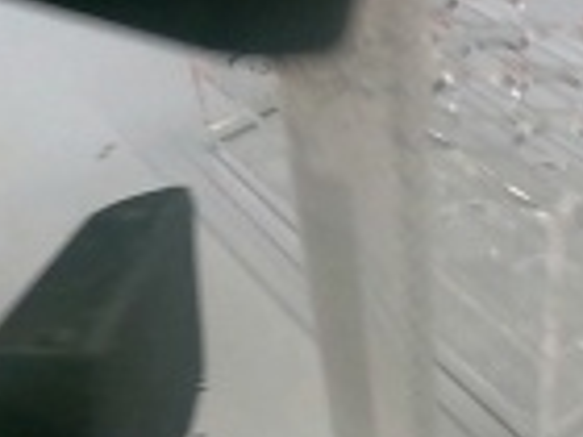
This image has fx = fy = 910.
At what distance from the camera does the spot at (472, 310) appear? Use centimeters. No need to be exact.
23 centimeters
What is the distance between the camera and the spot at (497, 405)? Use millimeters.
207 millimeters
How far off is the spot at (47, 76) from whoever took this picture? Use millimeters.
343 millimeters
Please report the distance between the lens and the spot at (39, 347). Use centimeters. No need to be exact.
7 centimeters
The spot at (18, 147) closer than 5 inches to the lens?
no
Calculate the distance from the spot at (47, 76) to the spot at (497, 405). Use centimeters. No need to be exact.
21 centimeters
